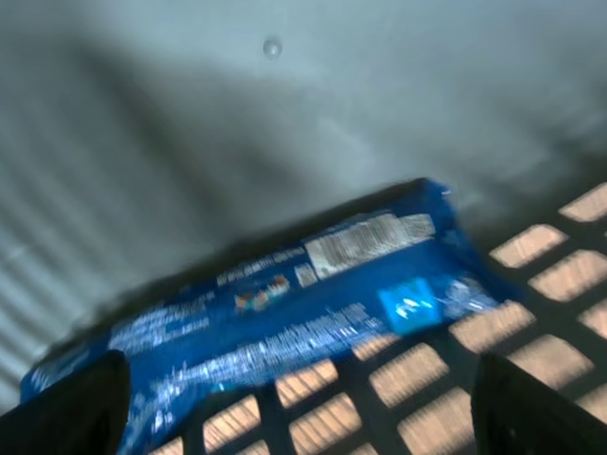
> Estimate how far the blue packet at [268, 315] lies from the basket at [598, 315] in the physical scene.
(A) 23.2 cm (B) 11.3 cm
B
> In this picture, how far from the camera is the spot at [85, 432]?
(A) 49.4 cm (B) 13.8 cm (C) 26.1 cm (D) 7.3 cm
D
> Is the spot at [463, 171] in front of the spot at [152, 139], as seen from the camera?
(A) Yes (B) No
B
> depth of the basket at [598, 315]
(A) 25.2 cm (B) 13.9 cm (C) 45.9 cm (D) 83.4 cm
B
> The spot at [166, 65] is how far from the camera?
(A) 2.8 cm (B) 8.4 cm (C) 14.5 cm (D) 4.8 cm
C
